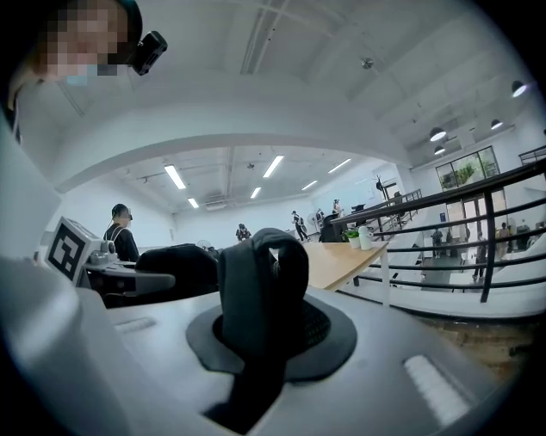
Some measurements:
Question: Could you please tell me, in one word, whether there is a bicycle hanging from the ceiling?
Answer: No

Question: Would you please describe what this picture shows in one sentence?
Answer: A fisheye view of a large white room with ceiling lights, a black railing, a wooden tabletop and several people, with a dark object on a round black base in the foreground.

Question: Tell me how far it is between the surface at 325,242 and the table at 338,260. Use m. Round it.
Answer: About 0.7 m.

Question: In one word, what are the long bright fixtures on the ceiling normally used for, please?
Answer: Lighting

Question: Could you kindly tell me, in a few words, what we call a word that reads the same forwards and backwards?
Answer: A palindrome

